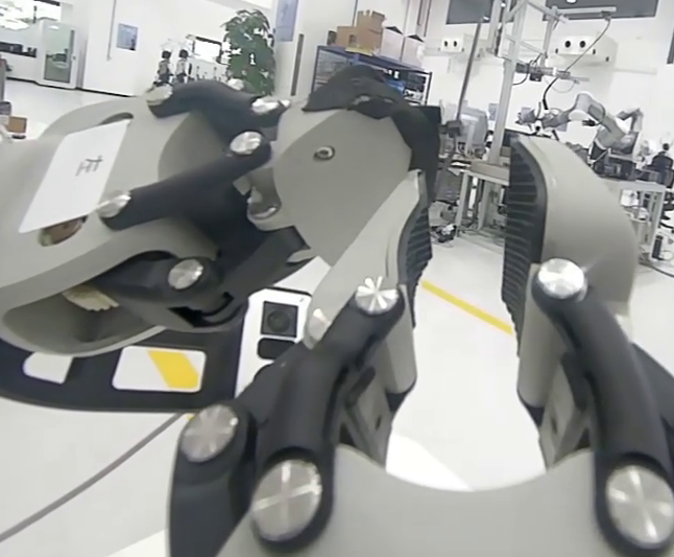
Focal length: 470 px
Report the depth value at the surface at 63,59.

around 7.2 meters

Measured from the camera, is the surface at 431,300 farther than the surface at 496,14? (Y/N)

N

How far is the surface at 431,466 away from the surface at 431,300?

around 2.3 meters

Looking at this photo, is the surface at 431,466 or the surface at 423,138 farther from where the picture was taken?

the surface at 431,466

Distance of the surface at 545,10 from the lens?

around 3.7 meters

